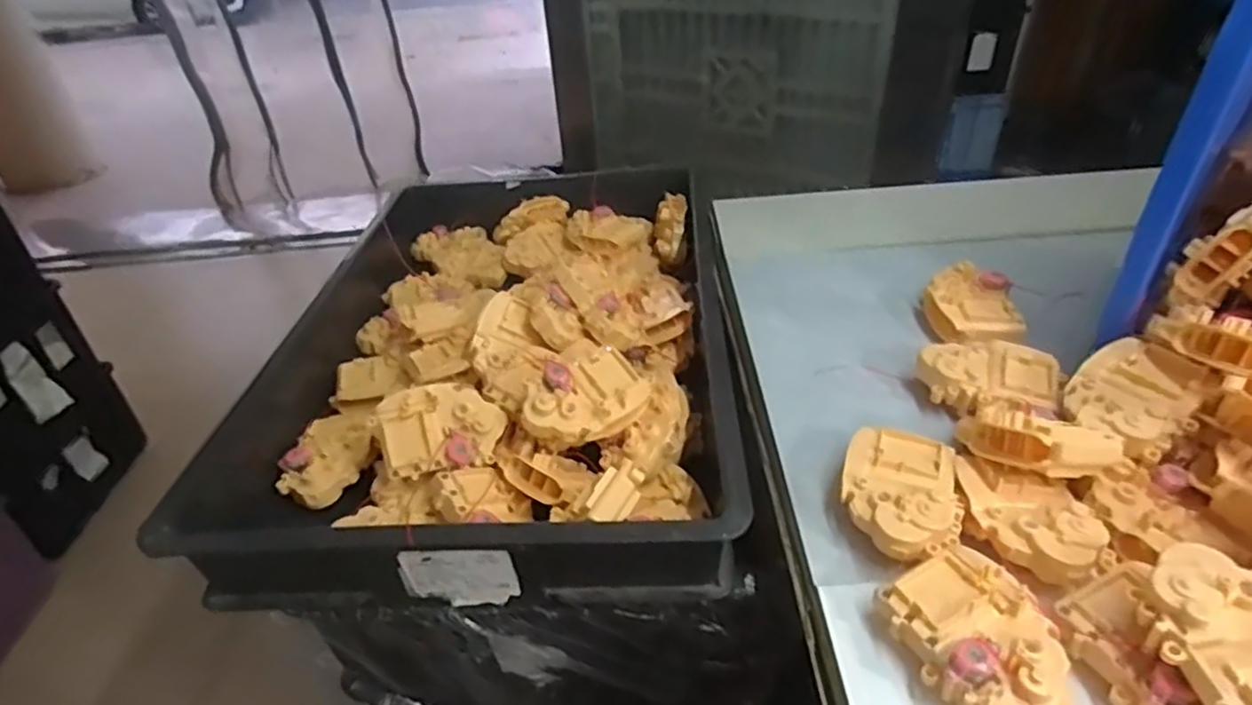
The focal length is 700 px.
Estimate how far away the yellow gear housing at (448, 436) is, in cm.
55.8
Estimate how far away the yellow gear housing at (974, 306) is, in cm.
60.3
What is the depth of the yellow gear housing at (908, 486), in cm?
45.2
